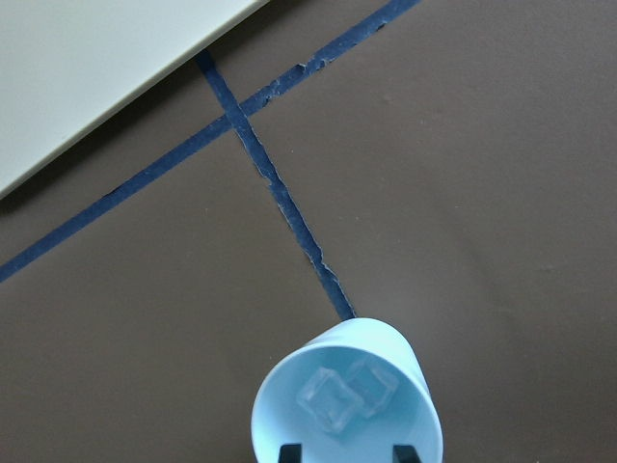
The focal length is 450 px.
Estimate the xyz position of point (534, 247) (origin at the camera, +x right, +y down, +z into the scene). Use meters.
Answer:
(0.119, 0.009, 0.236)

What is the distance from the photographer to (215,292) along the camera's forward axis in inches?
10.84

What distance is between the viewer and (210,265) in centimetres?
27.5

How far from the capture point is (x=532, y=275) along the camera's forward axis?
0.237 metres

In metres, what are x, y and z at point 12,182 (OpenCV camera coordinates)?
(-0.194, -0.031, 0.289)

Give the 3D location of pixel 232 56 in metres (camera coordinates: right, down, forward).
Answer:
(-0.046, -0.104, 0.267)

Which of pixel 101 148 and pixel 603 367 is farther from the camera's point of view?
pixel 101 148

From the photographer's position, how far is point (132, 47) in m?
0.278

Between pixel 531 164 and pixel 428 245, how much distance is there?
68 millimetres

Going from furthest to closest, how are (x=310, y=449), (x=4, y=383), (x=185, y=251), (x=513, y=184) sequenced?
1. (x=4, y=383)
2. (x=185, y=251)
3. (x=513, y=184)
4. (x=310, y=449)

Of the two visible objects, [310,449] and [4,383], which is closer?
[310,449]

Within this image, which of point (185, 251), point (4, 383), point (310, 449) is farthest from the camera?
point (4, 383)

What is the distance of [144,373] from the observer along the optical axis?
0.943 ft

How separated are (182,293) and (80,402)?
0.107 metres

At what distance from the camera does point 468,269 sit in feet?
0.800

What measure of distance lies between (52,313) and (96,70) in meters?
0.163

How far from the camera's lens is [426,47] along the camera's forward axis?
0.800 feet

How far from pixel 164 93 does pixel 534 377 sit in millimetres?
270

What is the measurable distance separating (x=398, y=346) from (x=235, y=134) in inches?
6.03

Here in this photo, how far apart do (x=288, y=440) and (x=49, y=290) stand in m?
0.199

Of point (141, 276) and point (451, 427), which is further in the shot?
point (141, 276)

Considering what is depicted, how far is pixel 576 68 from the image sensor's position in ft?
0.750

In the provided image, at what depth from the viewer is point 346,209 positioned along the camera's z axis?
0.256m
